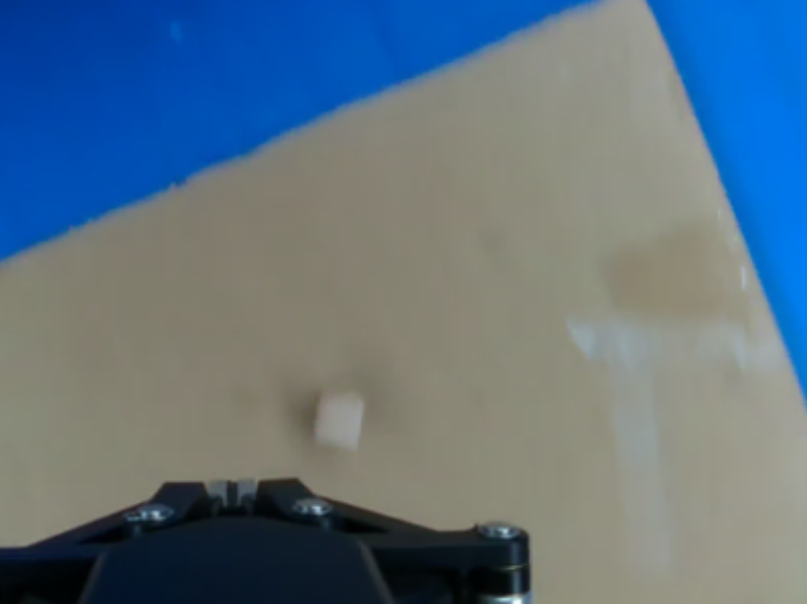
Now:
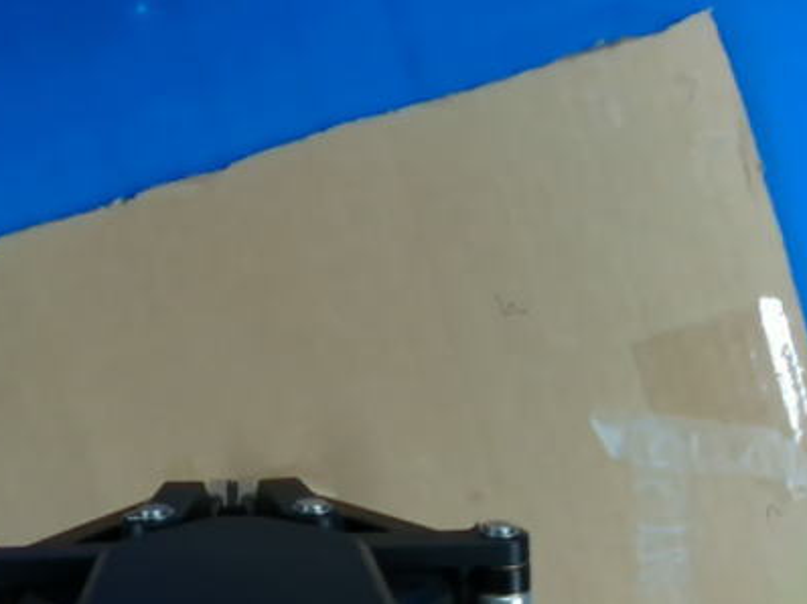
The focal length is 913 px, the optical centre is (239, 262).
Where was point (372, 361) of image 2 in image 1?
[384, 290]
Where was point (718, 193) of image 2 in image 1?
[657, 129]
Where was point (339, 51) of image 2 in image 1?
[337, 43]
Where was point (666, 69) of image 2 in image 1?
[604, 33]
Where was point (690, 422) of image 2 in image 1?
[652, 319]
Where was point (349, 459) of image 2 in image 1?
[372, 370]
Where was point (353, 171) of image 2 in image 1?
[356, 137]
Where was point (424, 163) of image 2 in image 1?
[413, 126]
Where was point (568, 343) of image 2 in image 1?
[544, 262]
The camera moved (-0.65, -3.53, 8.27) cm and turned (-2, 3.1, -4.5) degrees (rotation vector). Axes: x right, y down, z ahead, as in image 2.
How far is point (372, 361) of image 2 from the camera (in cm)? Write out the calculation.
Match in image 1: (384, 290)
Lens distortion: small
Without the rotation = (384, 290) rotated by (2, -3.1, 4.5) degrees = (332, 267)
Shift in y = 267 - 361 = -94 px
Pixels from centre = 267 - 262 = 5 px
Depth = (focal length · move down - pixels from centre · move ahead) / shift = (913 · (-3.53) - 5 · 8.27) / (-94) = (-3222.89 - 41.35) / (-94) = -3264.24 / (-94) = 34.7 cm
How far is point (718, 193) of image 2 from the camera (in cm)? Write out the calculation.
Match in image 1: (657, 129)
Lens distortion: small
Without the rotation = (657, 129) rotated by (2, -3.1, 4.5) degrees = (611, 131)
Shift in x = 611 - 718 = -107 px
Pixels from centre = 611 - 239 = 372 px
Depth = (focal length · move right - pixels from centre · move ahead) / shift = (913 · (-0.65) - 372 · 8.27) / (-107) = (-593.45 - 3076.44) / (-107) = -3669.89 / (-107) = 34.3 cm
